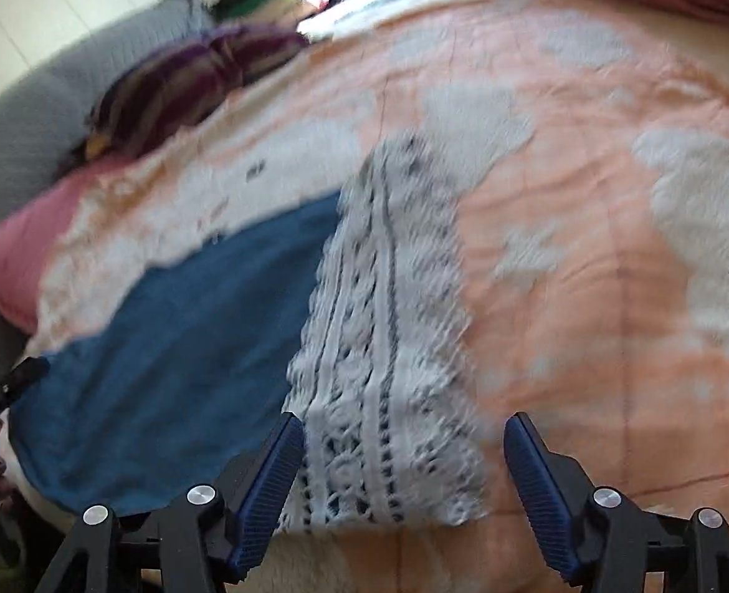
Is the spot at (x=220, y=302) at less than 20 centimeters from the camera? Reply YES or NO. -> NO
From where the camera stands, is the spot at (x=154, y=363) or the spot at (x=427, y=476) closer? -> spot at (x=427, y=476)
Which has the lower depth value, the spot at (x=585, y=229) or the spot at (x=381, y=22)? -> spot at (x=585, y=229)
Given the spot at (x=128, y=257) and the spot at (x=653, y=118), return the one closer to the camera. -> spot at (x=653, y=118)
